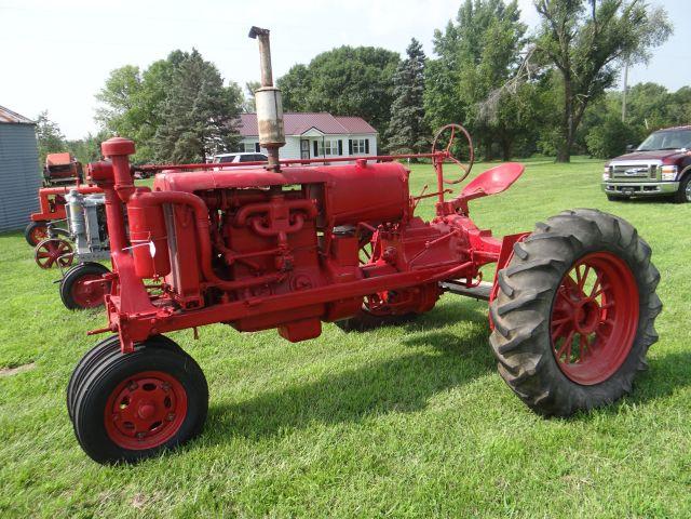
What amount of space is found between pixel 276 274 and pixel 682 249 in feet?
21.0

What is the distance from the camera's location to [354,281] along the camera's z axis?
11.7 ft

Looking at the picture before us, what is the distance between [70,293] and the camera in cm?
625

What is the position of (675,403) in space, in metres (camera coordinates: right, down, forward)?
(2.03, 0.89, 3.17)

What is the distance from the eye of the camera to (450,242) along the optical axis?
13.9ft

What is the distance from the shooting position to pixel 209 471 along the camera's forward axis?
2.81 m

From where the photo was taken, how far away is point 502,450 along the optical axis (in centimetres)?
284

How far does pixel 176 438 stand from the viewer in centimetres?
301

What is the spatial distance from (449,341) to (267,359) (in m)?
1.60

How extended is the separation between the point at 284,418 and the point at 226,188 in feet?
4.96

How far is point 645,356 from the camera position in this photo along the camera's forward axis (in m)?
3.44

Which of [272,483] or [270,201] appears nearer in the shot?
[272,483]

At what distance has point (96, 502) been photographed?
104 inches

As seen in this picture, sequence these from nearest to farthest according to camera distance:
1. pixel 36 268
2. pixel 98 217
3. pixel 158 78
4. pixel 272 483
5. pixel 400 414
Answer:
1. pixel 272 483
2. pixel 400 414
3. pixel 98 217
4. pixel 36 268
5. pixel 158 78

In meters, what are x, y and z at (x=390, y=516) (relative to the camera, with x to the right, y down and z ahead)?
(0.21, 1.21, 2.42)

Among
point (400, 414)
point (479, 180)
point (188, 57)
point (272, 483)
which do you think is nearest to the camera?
point (272, 483)

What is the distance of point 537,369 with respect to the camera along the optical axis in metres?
2.95

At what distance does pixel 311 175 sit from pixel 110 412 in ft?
6.18

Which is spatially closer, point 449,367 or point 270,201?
point 270,201

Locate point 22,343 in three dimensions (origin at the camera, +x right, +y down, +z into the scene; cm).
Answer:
(-321, 83, 510)

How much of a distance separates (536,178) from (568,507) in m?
22.3

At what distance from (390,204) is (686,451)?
2.36 m

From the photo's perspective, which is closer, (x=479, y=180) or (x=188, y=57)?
(x=479, y=180)
